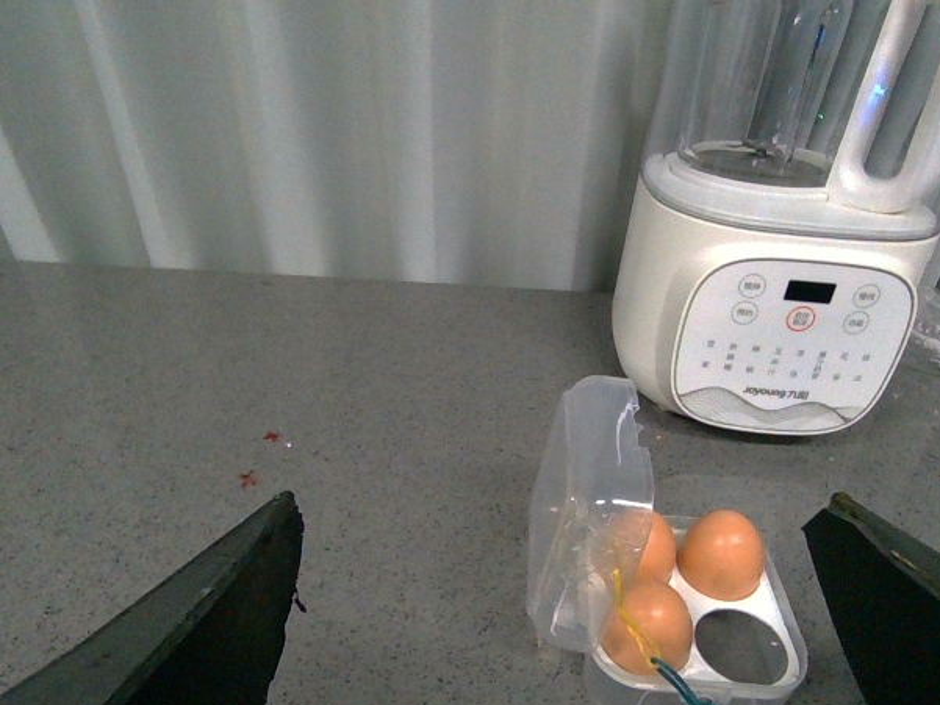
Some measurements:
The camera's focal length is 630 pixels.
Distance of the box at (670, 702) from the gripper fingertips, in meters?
It measures 0.230 m.
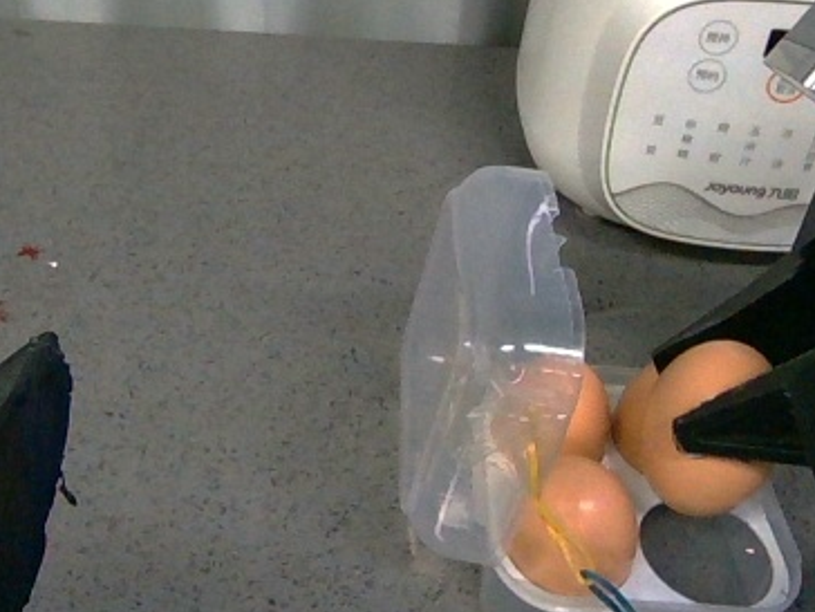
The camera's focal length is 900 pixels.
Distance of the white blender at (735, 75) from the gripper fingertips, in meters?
It measures 0.361 m.
